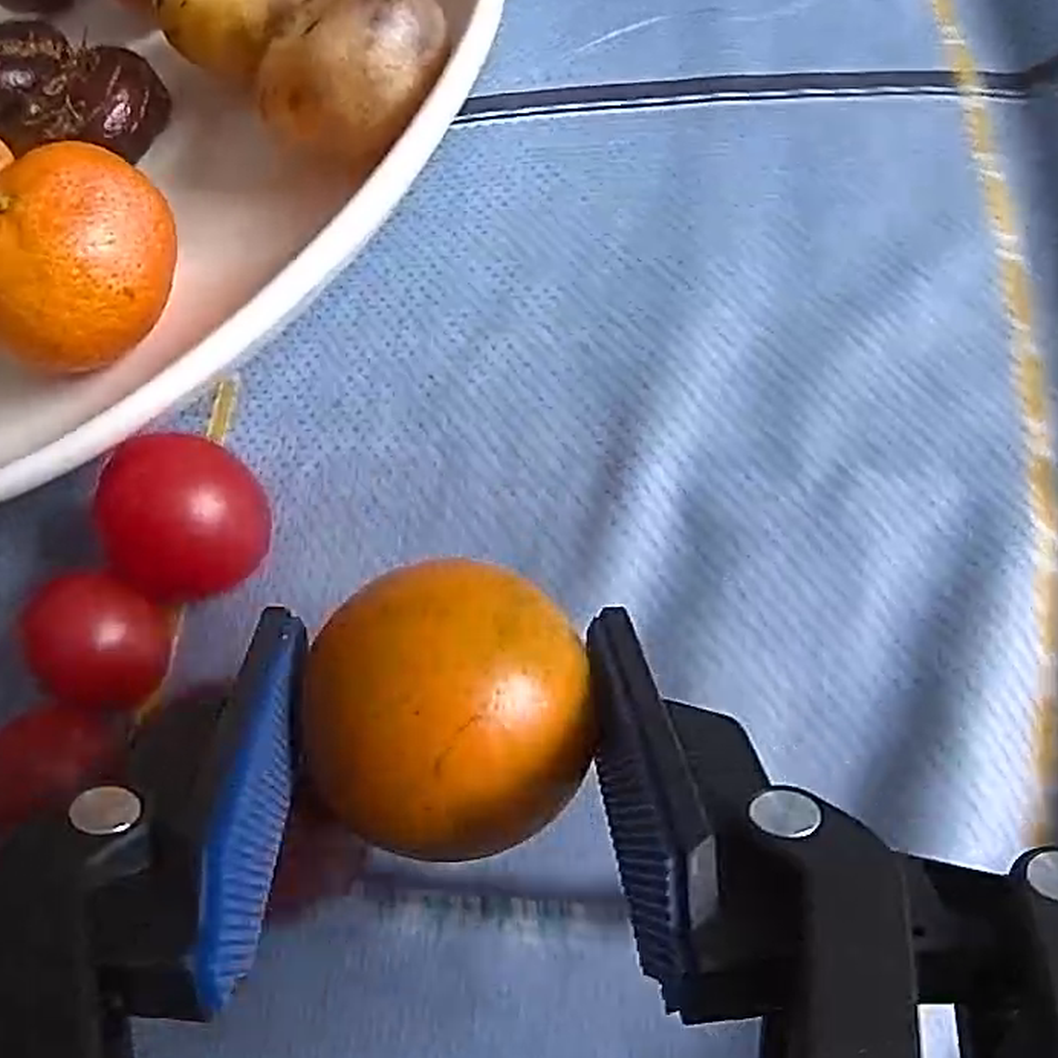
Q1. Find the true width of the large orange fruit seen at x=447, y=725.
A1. 0.033 m

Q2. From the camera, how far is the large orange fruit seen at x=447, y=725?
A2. Around 0.095 m.

